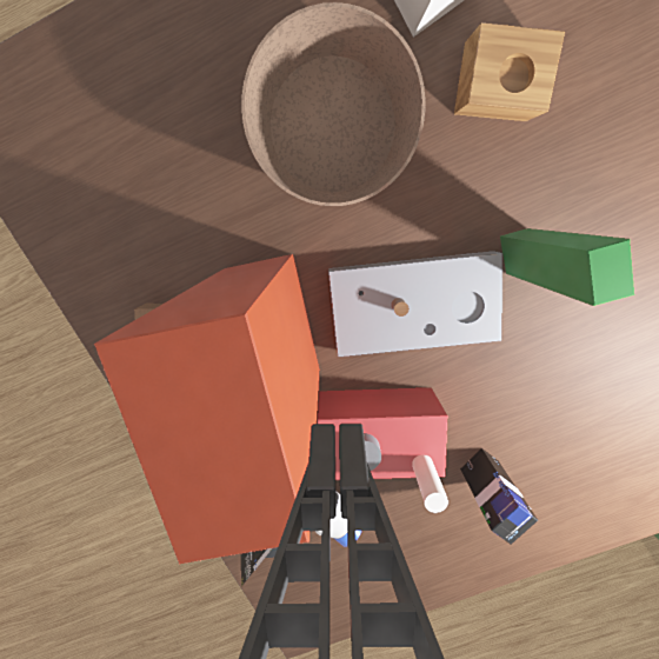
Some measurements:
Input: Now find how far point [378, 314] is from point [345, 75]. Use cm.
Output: 19.5
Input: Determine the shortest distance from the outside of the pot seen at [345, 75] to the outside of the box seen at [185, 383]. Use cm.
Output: 4.7
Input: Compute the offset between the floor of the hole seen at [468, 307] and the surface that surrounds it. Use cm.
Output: 0.5
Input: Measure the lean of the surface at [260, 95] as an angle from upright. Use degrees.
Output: 10
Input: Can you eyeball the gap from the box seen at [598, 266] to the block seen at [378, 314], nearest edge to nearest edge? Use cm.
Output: 0.7
